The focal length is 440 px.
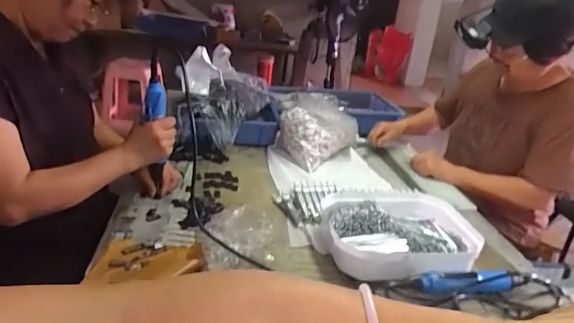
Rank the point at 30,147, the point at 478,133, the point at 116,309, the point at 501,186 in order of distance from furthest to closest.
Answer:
1. the point at 478,133
2. the point at 501,186
3. the point at 30,147
4. the point at 116,309

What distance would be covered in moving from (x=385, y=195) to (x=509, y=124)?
19.40 inches

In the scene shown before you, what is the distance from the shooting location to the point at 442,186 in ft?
3.87

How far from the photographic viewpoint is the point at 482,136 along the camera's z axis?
125.8 cm

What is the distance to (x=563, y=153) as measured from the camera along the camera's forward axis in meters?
1.04

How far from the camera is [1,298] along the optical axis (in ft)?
0.77

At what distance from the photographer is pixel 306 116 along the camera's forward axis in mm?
1203

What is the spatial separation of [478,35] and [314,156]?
0.50 metres

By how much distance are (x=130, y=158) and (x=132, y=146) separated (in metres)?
0.02

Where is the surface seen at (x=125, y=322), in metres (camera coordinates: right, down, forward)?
(-0.086, 0.086, 0.235)

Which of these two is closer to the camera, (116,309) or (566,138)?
(116,309)

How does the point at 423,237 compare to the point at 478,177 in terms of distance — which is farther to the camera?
the point at 478,177

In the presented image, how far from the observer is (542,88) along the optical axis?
113.7 centimetres

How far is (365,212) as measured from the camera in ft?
2.79

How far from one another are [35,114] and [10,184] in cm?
13.9

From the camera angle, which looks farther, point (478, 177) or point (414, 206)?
point (478, 177)

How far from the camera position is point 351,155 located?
1.32m

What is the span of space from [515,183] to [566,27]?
386mm

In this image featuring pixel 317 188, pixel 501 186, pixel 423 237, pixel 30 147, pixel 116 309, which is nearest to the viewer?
pixel 116 309

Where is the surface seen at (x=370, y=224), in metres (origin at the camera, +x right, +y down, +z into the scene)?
(0.154, 0.117, 0.812)

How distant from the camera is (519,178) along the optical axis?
113.6 cm

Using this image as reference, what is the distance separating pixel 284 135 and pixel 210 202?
351 millimetres

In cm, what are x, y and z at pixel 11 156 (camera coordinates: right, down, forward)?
(-46.8, -0.9, 74.5)
